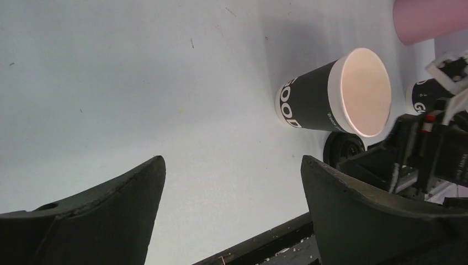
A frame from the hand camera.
- Depth to the black-lidded dark-and-white paper cup located at (335, 99), please. In centimeters, please.
- 21.9 cm
- What does the black-lidded dark-and-white paper cup located at (335, 99) measure across (centimeters)?
- 7.3 cm
- What's the biggest dimension of the black-lidded dark-and-white paper cup located at (335, 99) (centimeters)?
- 11.0 cm
